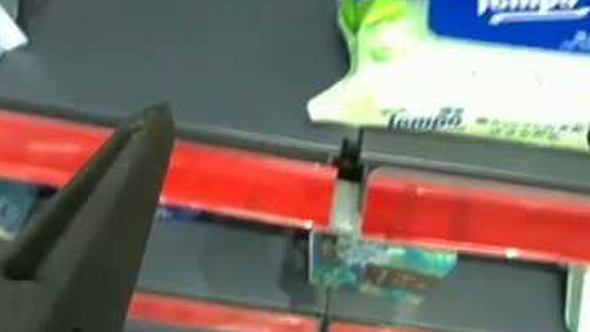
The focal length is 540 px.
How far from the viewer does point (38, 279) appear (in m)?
0.083

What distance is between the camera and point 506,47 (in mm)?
255

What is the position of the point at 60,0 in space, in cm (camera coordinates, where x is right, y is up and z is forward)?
(-13.8, 9.8, 33.0)

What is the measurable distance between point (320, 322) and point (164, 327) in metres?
0.445

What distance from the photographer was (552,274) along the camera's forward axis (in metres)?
0.671

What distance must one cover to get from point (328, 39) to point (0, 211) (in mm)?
508

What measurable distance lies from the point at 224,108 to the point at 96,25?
95 millimetres

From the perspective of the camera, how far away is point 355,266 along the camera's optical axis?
0.563 m

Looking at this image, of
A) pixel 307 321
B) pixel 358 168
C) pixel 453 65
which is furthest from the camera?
pixel 307 321

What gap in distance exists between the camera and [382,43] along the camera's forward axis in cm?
26.2

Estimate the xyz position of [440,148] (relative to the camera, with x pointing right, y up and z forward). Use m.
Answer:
(0.078, 0.009, 0.288)

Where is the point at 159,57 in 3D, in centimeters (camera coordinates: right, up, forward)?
(-7.5, 6.1, 31.3)

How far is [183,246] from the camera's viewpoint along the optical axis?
2.299 ft

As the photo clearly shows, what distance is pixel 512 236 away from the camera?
29.8 cm

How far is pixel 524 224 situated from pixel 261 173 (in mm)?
146

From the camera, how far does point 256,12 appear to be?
328 mm

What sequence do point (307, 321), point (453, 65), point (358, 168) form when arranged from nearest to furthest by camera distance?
1. point (453, 65)
2. point (358, 168)
3. point (307, 321)

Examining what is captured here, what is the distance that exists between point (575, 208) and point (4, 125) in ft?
0.999

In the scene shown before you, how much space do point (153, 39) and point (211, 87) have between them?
48 millimetres

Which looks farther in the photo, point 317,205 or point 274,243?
point 274,243

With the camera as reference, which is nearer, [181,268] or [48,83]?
[48,83]

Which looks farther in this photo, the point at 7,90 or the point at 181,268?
the point at 181,268

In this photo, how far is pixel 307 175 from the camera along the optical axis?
28.5 cm
